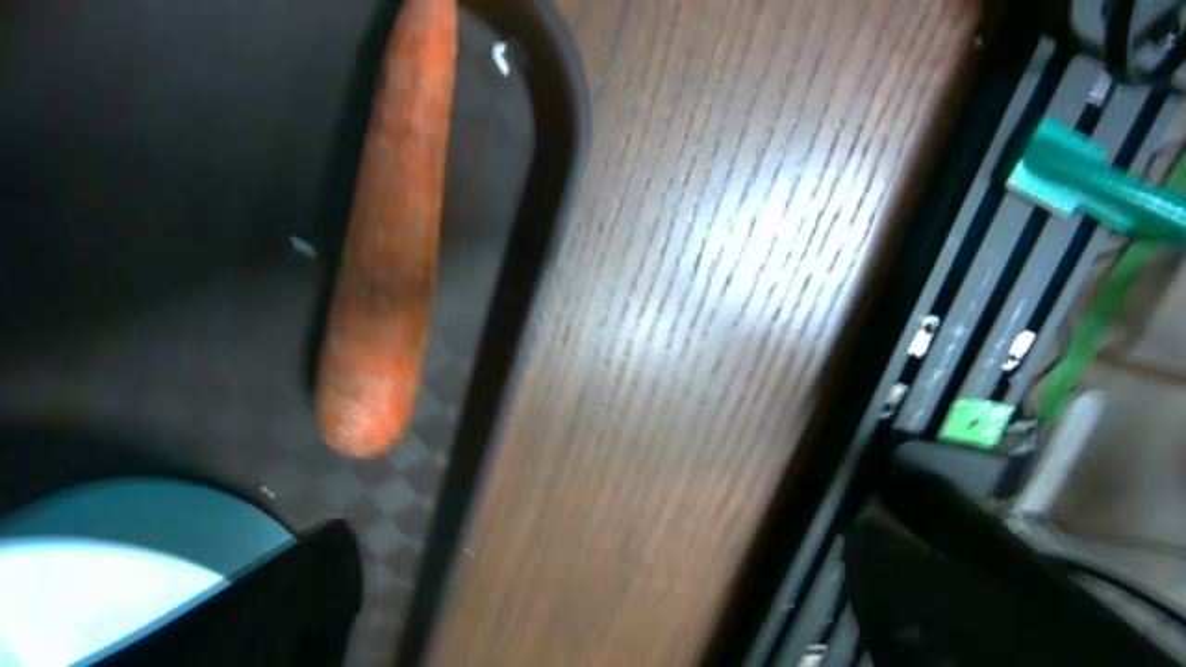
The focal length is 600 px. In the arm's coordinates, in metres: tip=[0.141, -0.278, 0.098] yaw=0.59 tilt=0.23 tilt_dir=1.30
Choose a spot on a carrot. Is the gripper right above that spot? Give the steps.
Carrot: pixel (380, 306)
Going straight down, the gripper lands at: (537, 338)
Offset right in the picture ~ -0.042 m
Offset up in the picture ~ 0.020 m
Picture right, in the arm's axes = (cos(yaw), sin(yaw)) = (cos(0.59), sin(0.59)) = (0.831, 0.556)
Picture up, in the arm's axes = (-sin(yaw), cos(yaw)) = (-0.556, 0.831)
Move = offset right * picture right + offset up * picture up = -0.042 * (0.831, 0.556) + 0.020 * (-0.556, 0.831) = (-0.046, -0.007) m
Goal = tip + move = (0.141, -0.278) + (-0.046, -0.007) = (0.095, -0.285) m
Distance to move = sqrt((-0.046)**2 + (-0.007)**2) = 0.047 m
Lined up (within 0.02 m)? 0.047 >= 0.02, so no
